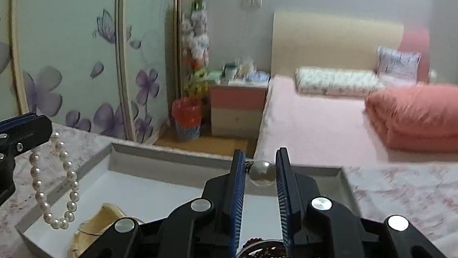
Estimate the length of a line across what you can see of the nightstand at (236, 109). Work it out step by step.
Physical size ~ 45.9 cm
Opposite edges: (235, 136), (239, 80)
Size in pixels = sqrt((239 - 235)**2 + (136 - 80)**2) = 56 px
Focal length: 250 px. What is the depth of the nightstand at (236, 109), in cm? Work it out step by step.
Depth = focal length * physical size / size in pixels = 250 * 45.9 / 56 = 204.9 cm
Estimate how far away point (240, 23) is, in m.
2.14
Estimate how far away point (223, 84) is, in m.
1.93
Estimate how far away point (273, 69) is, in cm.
213.0
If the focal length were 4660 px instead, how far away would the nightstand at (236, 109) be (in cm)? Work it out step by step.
Depth = focal length * physical size / size in pixels = 4660 * 45.9 / 56 = 3819.5 cm
